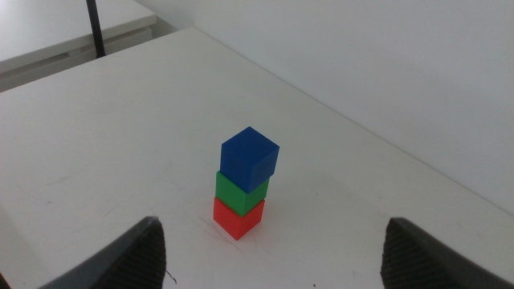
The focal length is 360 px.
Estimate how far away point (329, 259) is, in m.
0.52
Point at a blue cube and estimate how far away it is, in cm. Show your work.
Pixel: (249, 151)
Edges: (226, 141), (270, 175)
Apparent size = √((270 − 226)² + (175 − 141)²) = 56 px
Physical size ≈ 7.1 cm
Distance = focal length × physical size / apparent size = 360 × 7.1 / 56 = 45.6 cm
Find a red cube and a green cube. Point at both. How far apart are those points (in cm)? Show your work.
Red cube: at (236, 224), depth ≈ 49.5 cm
Green cube: at (239, 201), depth ≈ 46.1 cm
Difference across the image ≈ 3.7 cm
Depth difference = 49.5 − 46.1 = 3.4 cm
Straight-line distance = √(difference across the image² + depth difference²) = √(3.7² + 3.4²) = 5.0 cm
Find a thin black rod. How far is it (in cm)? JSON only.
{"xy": [97, 46], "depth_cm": 80.8}
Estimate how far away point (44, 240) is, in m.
0.48
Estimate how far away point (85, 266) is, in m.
0.08
